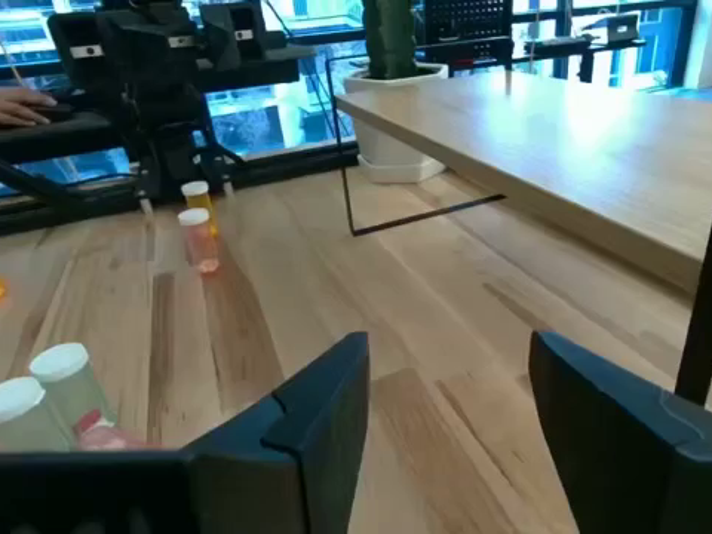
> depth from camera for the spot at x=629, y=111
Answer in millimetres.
304 mm
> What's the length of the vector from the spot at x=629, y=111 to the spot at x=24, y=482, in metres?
0.36 m
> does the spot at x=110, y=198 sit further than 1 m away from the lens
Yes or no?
no
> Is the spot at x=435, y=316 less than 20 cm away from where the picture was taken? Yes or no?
no
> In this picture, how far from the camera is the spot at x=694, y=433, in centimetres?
6 cm
